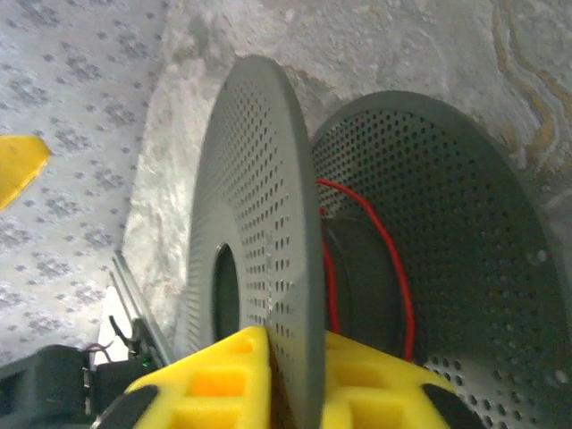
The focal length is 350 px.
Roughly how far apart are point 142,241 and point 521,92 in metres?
0.513

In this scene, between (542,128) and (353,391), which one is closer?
(353,391)

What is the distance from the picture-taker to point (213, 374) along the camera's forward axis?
7.2 centimetres

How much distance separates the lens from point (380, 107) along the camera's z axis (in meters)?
0.179

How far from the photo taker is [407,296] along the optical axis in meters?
0.160

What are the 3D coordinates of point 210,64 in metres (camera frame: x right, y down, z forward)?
(-0.087, -0.170, 0.393)

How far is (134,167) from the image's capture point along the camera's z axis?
648mm

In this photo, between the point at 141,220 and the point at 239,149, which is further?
the point at 141,220

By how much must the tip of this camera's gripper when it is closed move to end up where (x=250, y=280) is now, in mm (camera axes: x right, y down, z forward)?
(-12, -16, 12)

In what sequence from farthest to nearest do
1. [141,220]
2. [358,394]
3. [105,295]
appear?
1. [105,295]
2. [141,220]
3. [358,394]

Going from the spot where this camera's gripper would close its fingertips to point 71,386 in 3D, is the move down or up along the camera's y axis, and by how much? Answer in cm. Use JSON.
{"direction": "down", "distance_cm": 14.0}

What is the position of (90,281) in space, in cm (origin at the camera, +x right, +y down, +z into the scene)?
(-37.8, 12.7, 66.7)

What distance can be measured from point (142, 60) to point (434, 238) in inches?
24.21

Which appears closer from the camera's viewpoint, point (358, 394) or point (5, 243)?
point (358, 394)

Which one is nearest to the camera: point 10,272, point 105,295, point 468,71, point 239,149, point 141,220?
point 239,149

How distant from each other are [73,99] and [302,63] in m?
0.473

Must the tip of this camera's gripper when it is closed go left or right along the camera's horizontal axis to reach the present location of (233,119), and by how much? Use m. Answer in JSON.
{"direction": "left", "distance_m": 0.021}

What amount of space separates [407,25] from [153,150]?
1.427ft

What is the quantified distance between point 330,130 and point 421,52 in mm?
65

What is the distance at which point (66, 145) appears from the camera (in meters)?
0.575

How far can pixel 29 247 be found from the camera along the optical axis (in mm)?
590

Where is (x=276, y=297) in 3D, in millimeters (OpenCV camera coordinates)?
(-2, 19, 79)

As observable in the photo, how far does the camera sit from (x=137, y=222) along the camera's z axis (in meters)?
0.566

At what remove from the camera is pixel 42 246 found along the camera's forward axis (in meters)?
0.601

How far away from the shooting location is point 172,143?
1.527 feet

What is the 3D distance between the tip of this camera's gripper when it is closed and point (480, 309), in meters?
0.079

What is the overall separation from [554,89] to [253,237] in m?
0.129
